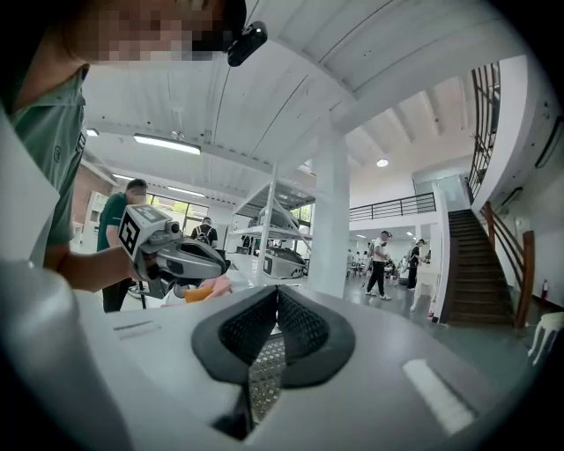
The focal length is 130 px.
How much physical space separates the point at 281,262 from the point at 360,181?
7341 millimetres

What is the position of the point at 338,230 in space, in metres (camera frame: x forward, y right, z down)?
(1.084, 0.484, 0.076)

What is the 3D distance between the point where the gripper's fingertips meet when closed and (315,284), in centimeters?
112.1

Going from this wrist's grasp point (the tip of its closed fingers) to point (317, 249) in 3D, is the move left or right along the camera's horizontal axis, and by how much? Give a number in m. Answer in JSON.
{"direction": "right", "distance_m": 0.322}

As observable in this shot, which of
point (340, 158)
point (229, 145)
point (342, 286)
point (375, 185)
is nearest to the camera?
point (342, 286)

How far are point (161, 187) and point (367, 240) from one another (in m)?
10.138

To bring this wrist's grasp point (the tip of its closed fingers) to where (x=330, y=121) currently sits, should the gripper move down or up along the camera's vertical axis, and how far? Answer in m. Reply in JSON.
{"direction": "up", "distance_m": 1.215}

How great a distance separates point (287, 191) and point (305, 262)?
31.15 inches

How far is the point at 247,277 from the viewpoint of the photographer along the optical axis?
1.234 meters

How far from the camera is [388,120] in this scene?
3464mm

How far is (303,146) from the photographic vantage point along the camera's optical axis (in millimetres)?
1782

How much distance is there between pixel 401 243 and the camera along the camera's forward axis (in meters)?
5.082

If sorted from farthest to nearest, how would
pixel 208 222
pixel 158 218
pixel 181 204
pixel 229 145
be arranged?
1. pixel 181 204
2. pixel 208 222
3. pixel 229 145
4. pixel 158 218

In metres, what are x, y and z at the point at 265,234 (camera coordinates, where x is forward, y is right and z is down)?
(1.058, -0.131, 0.107)

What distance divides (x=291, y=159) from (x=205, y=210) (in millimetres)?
4936

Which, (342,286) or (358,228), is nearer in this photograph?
(342,286)

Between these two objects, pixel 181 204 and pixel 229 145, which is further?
pixel 181 204

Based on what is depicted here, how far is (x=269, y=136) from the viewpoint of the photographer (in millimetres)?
1948

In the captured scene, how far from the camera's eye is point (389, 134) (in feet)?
13.374

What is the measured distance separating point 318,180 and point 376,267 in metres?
2.873

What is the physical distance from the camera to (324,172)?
1.246 metres

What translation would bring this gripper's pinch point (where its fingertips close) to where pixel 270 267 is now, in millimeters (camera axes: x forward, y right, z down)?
(1084, -103, 371)

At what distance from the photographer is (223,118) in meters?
1.595

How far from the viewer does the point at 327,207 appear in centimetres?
113.7

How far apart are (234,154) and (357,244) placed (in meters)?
7.168

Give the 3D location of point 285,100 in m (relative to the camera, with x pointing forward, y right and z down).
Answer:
(1.304, 0.048, -1.478)

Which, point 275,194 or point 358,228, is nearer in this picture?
point 275,194
